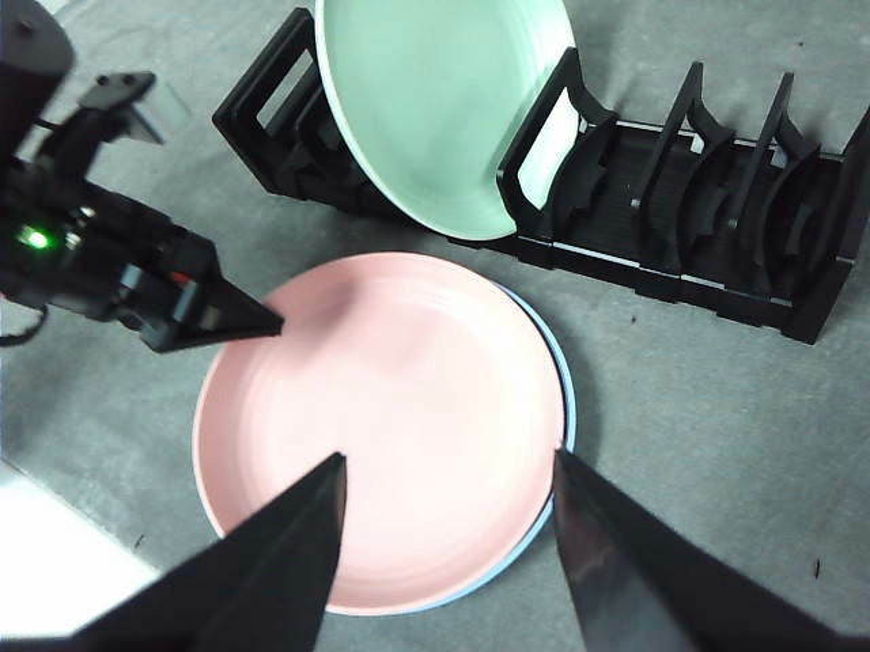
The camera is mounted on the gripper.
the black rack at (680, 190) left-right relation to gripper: right
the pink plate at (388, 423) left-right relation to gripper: left
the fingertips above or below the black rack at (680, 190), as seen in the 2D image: below
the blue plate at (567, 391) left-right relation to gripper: right
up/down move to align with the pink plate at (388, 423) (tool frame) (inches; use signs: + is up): -5
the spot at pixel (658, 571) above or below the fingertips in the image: below
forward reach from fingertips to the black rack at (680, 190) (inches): 10
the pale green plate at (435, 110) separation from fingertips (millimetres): 293
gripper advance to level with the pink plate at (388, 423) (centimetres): 22
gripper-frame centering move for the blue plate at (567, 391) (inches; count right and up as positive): 3, -3
